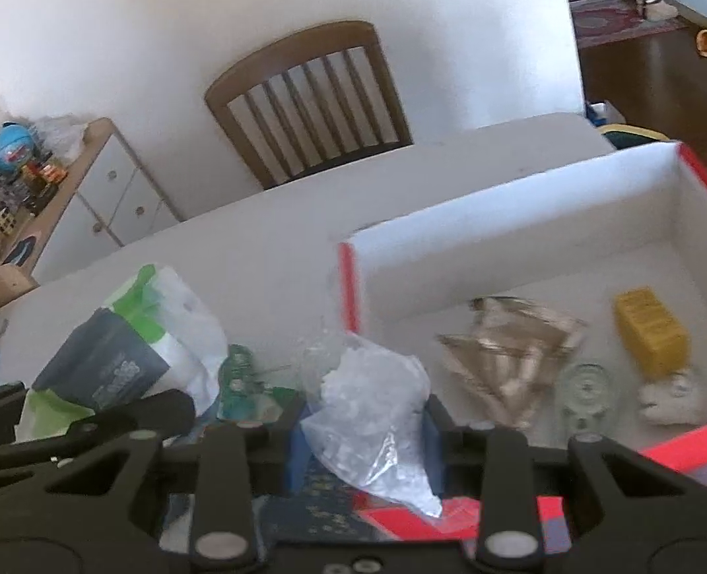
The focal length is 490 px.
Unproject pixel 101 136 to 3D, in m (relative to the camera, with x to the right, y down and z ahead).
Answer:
(-0.722, -0.428, 1.226)

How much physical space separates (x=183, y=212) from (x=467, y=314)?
130.0 centimetres

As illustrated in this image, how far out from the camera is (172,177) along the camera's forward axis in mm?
1422

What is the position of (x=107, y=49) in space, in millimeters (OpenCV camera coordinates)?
(-674, -644, 1103)

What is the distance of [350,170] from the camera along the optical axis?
644 mm

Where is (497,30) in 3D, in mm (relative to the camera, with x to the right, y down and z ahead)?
(379, -686, 1144)

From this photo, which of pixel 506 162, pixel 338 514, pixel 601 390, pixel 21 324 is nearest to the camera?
pixel 601 390

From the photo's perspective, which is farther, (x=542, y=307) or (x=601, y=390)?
(x=542, y=307)

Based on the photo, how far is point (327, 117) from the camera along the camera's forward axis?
1249mm

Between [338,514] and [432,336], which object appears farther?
[432,336]

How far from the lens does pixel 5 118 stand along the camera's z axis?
116.9 cm

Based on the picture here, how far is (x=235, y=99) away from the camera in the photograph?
3.874 ft

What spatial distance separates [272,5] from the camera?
1078 mm

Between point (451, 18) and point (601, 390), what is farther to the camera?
point (451, 18)

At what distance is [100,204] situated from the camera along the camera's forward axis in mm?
1135

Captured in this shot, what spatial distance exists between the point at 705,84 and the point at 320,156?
174.6 centimetres

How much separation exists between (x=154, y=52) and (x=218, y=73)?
0.626 feet

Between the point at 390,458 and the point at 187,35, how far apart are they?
50.66 inches

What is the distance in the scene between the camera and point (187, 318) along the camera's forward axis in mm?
180

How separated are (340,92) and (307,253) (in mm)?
781

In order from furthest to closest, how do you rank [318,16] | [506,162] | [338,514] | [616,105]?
[616,105], [318,16], [506,162], [338,514]

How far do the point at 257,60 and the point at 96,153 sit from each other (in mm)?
500

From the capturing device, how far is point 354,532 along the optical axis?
33.6 centimetres
